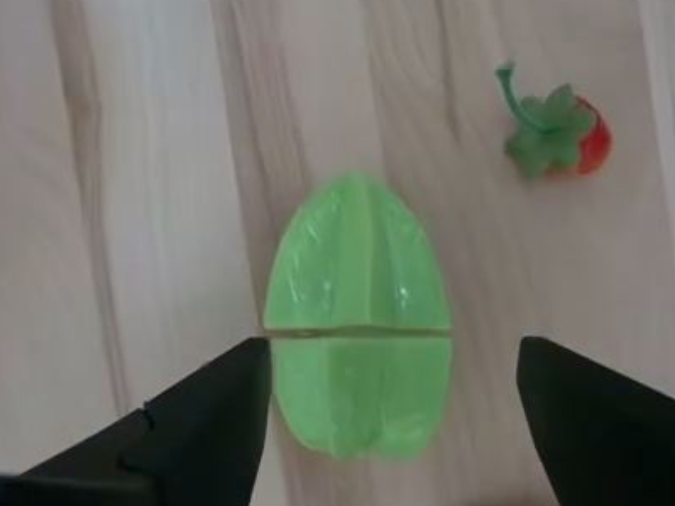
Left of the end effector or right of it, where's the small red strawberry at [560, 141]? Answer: right
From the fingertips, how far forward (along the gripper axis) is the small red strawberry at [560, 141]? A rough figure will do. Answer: 7 cm
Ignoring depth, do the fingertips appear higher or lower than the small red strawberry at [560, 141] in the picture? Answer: lower
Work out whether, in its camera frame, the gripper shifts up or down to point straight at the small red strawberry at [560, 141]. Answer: up
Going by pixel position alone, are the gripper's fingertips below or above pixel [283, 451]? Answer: above
